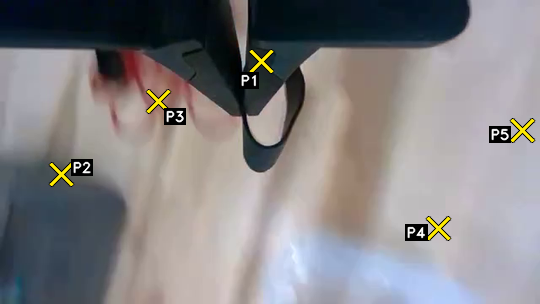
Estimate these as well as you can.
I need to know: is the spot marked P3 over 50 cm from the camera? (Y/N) N
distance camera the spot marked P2 Around 25.1 cm
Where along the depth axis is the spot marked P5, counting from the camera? Around 18.2 cm
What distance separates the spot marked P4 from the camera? Around 19.3 cm
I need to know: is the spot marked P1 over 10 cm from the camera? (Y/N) N
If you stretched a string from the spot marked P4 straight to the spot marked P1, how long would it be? Around 19.5 cm
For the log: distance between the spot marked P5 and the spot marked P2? Around 37.1 cm
